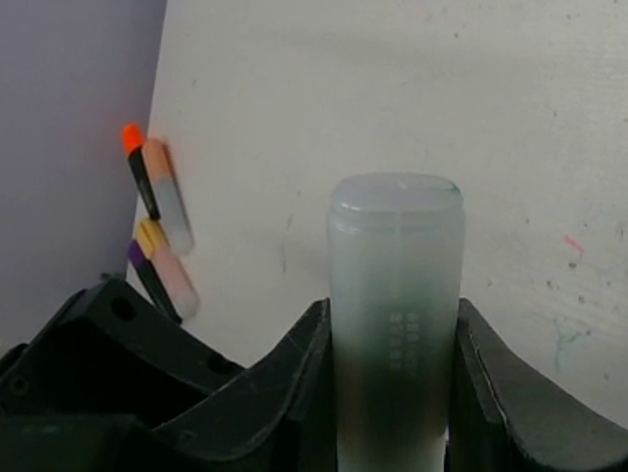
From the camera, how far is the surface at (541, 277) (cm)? 30.6 centimetres
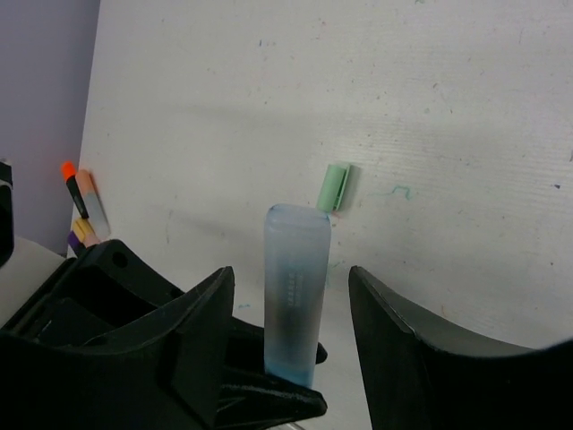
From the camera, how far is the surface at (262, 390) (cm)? 14.9 centimetres
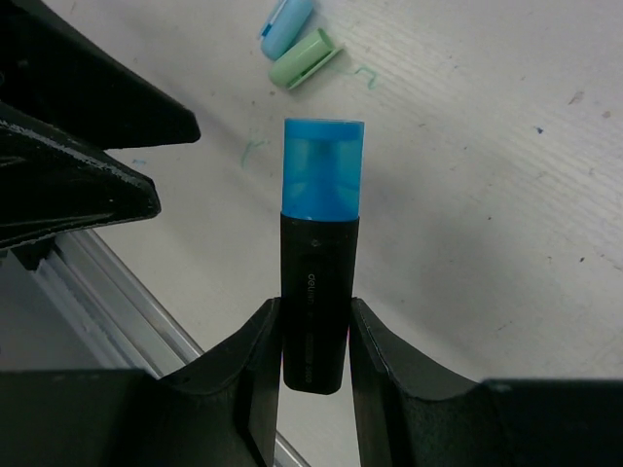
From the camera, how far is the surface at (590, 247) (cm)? 18.0 centimetres
